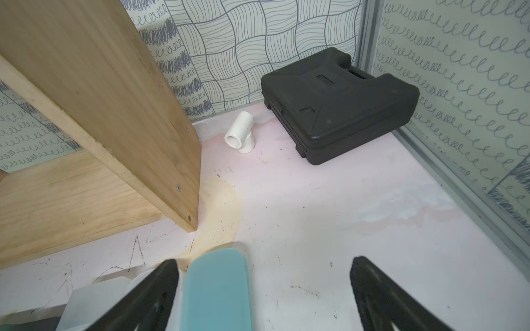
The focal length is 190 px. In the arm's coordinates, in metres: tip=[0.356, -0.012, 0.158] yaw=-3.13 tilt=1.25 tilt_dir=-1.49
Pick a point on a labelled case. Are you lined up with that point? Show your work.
Labelled case: pixel (335, 107)
Where the gripper would land, going straight down: (290, 315)
Error right in the image ≈ 0.101 m
Error up in the image ≈ 0.229 m
Image right, in the arm's axes = (cos(yaw), sin(yaw)) = (cos(-3.13), sin(-3.13)) = (-1.000, -0.012)
Image up, in the arm's axes = (-sin(yaw), cos(yaw)) = (0.012, -1.000)
Move = error right × image right + error up × image up = 0.101 × (-1.000, -0.012) + 0.229 × (0.012, -1.000) = (-0.098, -0.230) m
Goal = tip + move = (0.356, -0.012) + (-0.098, -0.230) = (0.258, -0.242) m
Length of the move = √((-0.098)² + (-0.230)²) = 0.250 m
Lined up (within 0.02 m)? 0.250 ≥ 0.02, so no
